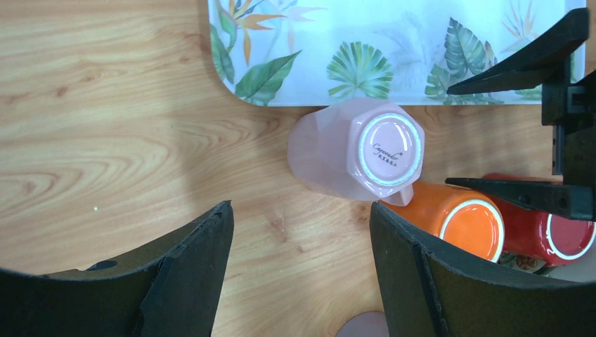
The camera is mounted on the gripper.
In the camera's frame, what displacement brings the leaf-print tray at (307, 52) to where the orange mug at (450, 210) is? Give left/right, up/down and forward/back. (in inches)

4.6 in right, 5.7 in down and 1.5 in back.

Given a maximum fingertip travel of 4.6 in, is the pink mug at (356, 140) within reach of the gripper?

Yes.

